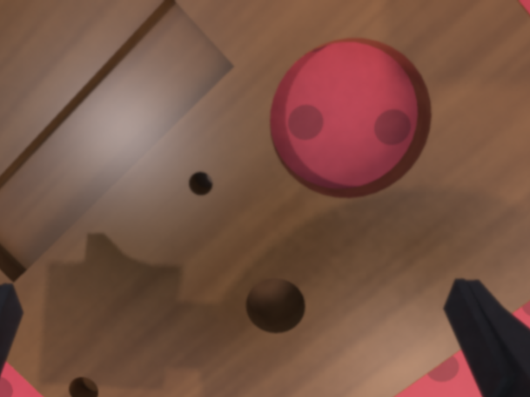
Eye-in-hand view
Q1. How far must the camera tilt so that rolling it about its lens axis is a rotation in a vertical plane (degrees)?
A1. 78

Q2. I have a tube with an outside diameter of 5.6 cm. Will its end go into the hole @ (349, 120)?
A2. No

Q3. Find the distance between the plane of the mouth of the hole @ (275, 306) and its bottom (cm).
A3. 0.7

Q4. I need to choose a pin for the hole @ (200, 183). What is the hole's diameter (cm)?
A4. 0.5

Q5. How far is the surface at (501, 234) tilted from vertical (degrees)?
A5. 90

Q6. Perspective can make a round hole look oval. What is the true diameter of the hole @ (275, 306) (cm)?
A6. 1.4

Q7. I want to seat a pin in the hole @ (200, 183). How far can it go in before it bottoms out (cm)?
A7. 0.9

